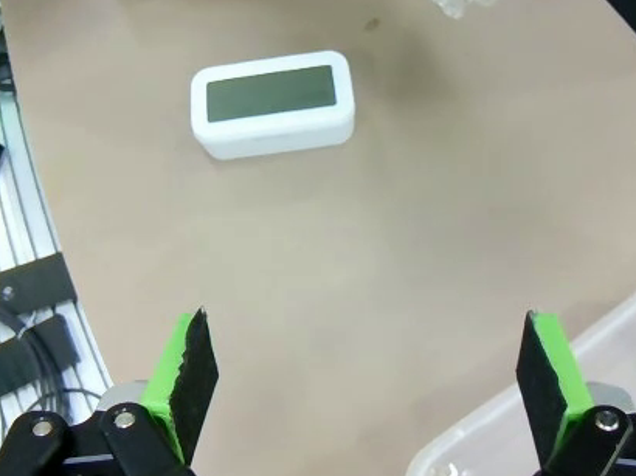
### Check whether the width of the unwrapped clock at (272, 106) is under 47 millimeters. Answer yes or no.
no

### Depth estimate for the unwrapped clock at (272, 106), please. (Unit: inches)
16.4 inches

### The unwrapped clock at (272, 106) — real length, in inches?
4.9 inches

